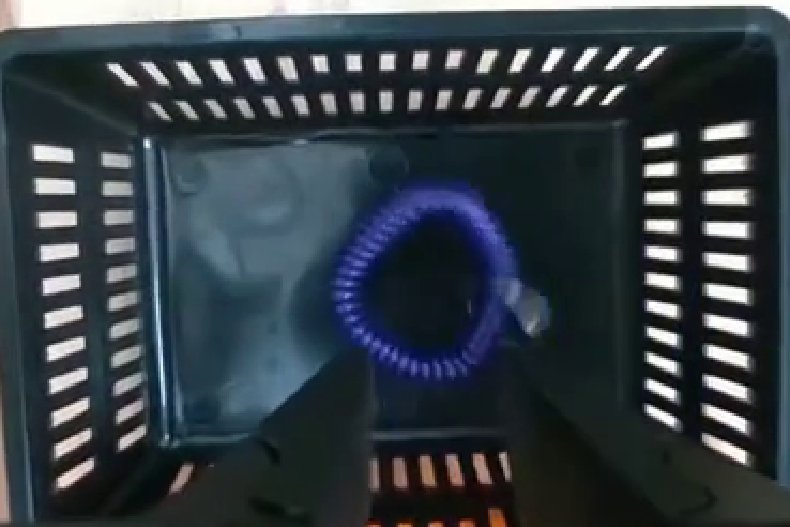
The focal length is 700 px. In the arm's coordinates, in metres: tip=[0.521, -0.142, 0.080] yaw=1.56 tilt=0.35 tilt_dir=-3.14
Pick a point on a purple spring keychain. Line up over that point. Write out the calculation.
Purple spring keychain: pixel (424, 285)
Going straight down, the gripper lands at: (418, 324)
Gap right in the picture ≈ 0.001 m
Gap up in the picture ≈ 0.010 m
Picture right, in the arm's axes = (cos(yaw), sin(yaw)) = (cos(1.56), sin(1.56)) = (0.011, 1.000)
Picture up, in the arm's axes = (-sin(yaw), cos(yaw)) = (-1.000, 0.011)
Move = gap right × picture right + gap up × picture up = 0.001 × (0.011, 1.000) + 0.010 × (-1.000, 0.011) = (-0.010, 0.001) m
Goal = tip + move = (0.521, -0.142) + (-0.010, 0.001) = (0.511, -0.141) m
Distance to move = √((-0.010)² + 0.001²) = 0.010 m
Lined up already (within 0.02 m)? 0.010 < 0.02, so yes
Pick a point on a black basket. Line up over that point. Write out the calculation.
Black basket: pixel (69, 275)
Going straight down, the gripper lands at: (418, 324)
Gap right in the picture ≈ -0.079 m
Gap up in the picture ≈ 0.014 m
Picture right, in the arm's axes = (cos(yaw), sin(yaw)) = (cos(1.56), sin(1.56)) = (0.011, 1.000)
Picture up, in the arm's axes = (-sin(yaw), cos(yaw)) = (-1.000, 0.011)
Move = gap right × picture right + gap up × picture up = -0.079 × (0.011, 1.000) + 0.014 × (-1.000, 0.011) = (-0.015, -0.079) m
Goal = tip + move = (0.521, -0.142) + (-0.015, -0.079) = (0.506, -0.221) m
Distance to move = √((-0.015)² + (-0.079)²) = 0.080 m
Lined up already (within 0.02 m)? 0.080 ≥ 0.02, so no
